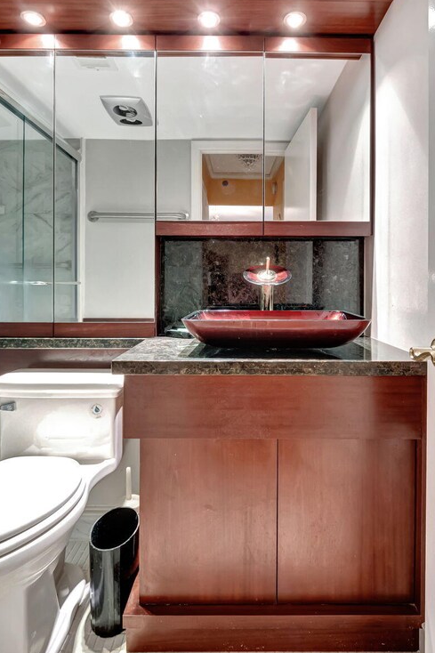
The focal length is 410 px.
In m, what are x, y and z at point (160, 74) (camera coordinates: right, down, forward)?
(-0.25, -1.10, 1.70)

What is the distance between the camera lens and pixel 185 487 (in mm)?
1392

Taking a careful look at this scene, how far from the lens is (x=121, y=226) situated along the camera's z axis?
1.83 meters

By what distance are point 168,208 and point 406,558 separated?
5.16 ft

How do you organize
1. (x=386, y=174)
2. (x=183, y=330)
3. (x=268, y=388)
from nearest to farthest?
(x=268, y=388)
(x=386, y=174)
(x=183, y=330)

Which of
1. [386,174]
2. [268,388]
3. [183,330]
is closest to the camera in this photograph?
[268,388]

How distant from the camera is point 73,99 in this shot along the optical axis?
1.76m

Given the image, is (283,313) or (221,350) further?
(283,313)

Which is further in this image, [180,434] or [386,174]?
[386,174]

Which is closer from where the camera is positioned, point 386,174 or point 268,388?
point 268,388

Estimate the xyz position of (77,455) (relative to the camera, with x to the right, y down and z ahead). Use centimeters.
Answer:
(-53, 49, 165)

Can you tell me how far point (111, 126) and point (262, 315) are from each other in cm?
107

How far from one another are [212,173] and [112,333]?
84 centimetres

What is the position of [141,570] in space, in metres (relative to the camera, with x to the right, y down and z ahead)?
(-0.24, 0.79, 1.43)

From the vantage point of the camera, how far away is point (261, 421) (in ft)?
4.01

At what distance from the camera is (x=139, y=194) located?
180 cm

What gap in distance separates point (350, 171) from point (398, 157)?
0.30 meters

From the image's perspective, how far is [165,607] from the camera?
1.42 metres

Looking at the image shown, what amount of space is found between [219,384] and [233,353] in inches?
6.6

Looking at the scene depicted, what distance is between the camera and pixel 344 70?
165 centimetres

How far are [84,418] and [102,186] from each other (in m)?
1.00

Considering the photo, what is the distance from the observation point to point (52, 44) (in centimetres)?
170

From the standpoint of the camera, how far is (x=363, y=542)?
4.55 ft
